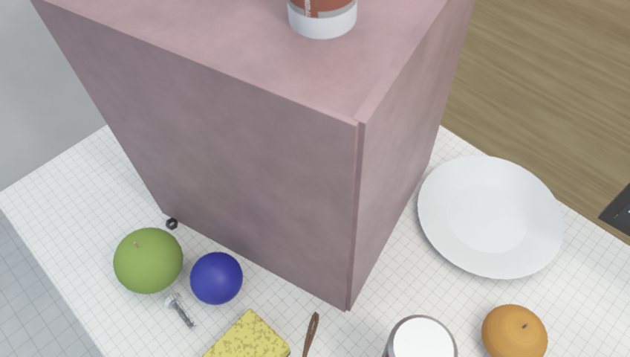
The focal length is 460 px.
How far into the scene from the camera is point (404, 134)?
0.36 m

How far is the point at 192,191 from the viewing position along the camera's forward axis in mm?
456

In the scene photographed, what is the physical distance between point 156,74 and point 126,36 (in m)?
0.03

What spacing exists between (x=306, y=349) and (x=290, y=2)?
0.35 meters

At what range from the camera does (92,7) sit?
309 mm

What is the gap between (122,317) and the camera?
50.5 cm

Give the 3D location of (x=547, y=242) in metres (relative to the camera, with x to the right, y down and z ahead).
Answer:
(0.266, 0.072, 0.523)

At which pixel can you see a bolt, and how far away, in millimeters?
[176, 305], 497 millimeters

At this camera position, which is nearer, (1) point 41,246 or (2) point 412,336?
(2) point 412,336

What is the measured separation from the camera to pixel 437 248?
0.52m

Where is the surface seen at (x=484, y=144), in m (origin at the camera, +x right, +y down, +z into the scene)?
(0.388, -0.077, 1.047)

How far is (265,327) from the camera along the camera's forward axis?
465mm

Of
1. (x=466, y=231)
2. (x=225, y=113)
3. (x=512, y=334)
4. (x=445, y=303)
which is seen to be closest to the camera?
(x=225, y=113)

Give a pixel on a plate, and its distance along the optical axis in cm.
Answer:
[490,217], 55.4 cm

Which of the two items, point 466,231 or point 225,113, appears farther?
point 466,231

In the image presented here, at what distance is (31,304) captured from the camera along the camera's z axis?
45.92 inches

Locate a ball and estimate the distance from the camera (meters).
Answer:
[216, 278], 0.469 meters

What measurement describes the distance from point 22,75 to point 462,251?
0.69 m

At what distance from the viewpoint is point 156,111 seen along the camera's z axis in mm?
357

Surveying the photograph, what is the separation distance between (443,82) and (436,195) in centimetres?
17.5
